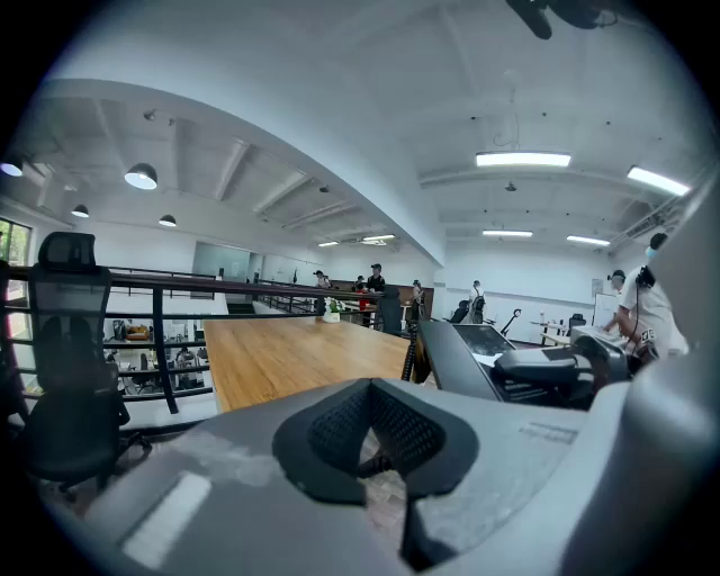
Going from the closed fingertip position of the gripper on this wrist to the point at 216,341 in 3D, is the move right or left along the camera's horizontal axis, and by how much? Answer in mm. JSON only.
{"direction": "left", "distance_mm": 607}

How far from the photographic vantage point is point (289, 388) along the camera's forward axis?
16.03 inches

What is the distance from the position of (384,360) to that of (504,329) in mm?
3561

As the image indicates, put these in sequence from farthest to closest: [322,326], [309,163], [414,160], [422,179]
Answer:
[422,179] > [414,160] > [309,163] > [322,326]

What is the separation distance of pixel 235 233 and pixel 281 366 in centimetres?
607.6

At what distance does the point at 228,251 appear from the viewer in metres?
4.70

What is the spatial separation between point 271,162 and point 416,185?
311.4 centimetres

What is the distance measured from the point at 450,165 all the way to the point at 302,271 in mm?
5299

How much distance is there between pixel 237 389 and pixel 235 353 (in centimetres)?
22.8

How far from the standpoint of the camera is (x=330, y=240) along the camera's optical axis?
20.102 feet

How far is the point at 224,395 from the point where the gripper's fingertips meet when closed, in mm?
435

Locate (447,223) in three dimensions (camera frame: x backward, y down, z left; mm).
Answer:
(-4272, -1923, -2374)

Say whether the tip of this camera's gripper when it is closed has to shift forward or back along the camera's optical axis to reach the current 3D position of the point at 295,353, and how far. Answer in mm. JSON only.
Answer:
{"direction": "forward", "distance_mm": 525}

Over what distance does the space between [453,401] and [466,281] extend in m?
5.70

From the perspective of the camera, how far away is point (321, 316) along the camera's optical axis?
58.05 inches

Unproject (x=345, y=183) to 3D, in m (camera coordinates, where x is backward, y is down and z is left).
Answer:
(-1.614, -1.142, 0.169)

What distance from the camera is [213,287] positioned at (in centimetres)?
85.6

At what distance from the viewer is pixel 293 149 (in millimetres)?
1104

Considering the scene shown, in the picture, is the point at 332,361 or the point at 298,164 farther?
the point at 298,164

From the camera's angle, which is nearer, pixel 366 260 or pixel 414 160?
pixel 414 160

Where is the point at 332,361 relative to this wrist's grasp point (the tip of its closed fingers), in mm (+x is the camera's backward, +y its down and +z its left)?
(-512, 214, 121)

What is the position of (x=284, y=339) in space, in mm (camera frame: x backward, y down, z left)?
(-774, 230, 380)

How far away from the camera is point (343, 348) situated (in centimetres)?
78.4

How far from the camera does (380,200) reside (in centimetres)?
212.3

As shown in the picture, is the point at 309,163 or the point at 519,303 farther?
the point at 519,303

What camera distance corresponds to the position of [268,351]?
60.1cm

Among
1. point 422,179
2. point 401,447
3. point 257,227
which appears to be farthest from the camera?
point 257,227
